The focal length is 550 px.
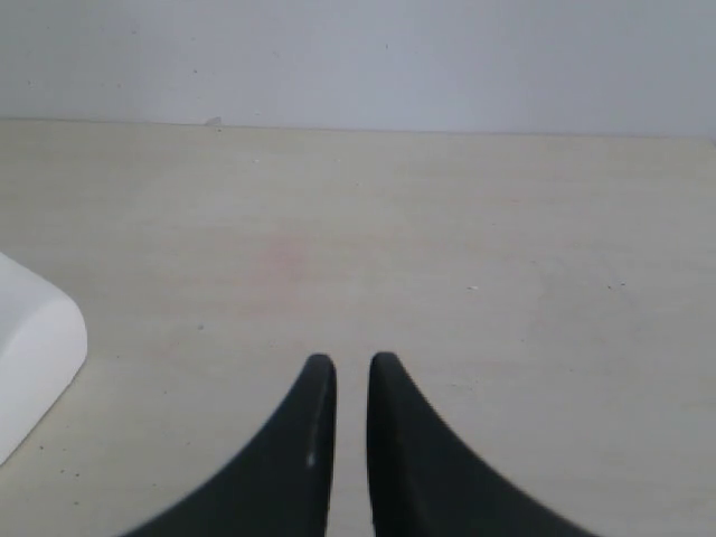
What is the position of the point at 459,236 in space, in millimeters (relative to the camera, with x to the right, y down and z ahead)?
(91, -6, 490)

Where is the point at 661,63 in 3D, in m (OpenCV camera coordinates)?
(0.337, -0.199, 0.614)

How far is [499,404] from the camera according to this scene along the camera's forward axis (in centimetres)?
33.7

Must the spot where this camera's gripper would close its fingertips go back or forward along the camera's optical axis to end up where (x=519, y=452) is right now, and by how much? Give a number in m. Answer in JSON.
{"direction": "forward", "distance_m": 0.189}

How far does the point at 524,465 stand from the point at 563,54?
18.80 inches

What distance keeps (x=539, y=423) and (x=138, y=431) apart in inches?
9.23

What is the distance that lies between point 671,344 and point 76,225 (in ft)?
1.62

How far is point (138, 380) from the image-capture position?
1.165 feet

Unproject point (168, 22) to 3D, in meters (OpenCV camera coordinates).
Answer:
(-0.214, -0.251, 0.633)

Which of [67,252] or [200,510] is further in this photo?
[67,252]

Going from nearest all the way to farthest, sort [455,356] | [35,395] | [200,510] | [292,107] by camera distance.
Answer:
1. [200,510]
2. [35,395]
3. [455,356]
4. [292,107]

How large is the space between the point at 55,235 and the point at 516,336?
1.320 feet

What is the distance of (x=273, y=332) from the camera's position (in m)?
0.39

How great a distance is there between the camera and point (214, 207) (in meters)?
0.54

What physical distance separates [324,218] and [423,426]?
1.428ft

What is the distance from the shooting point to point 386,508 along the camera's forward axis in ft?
0.30

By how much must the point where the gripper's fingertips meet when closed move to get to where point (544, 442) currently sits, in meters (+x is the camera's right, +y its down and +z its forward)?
(0.107, 0.081, 0.195)

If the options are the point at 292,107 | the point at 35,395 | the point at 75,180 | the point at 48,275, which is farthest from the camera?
the point at 292,107

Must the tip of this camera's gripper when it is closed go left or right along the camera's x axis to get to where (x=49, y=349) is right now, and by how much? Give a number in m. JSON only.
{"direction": "left", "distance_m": 0.181}

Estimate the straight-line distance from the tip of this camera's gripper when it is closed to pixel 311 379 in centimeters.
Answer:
2.1

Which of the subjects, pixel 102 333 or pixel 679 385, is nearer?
pixel 679 385

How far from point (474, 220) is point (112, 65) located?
47.4 centimetres

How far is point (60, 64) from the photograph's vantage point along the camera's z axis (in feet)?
2.21

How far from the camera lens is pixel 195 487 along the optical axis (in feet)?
0.96

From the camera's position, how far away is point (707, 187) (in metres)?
0.56

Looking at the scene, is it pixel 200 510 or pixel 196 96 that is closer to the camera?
pixel 200 510

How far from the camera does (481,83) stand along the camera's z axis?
64.3cm
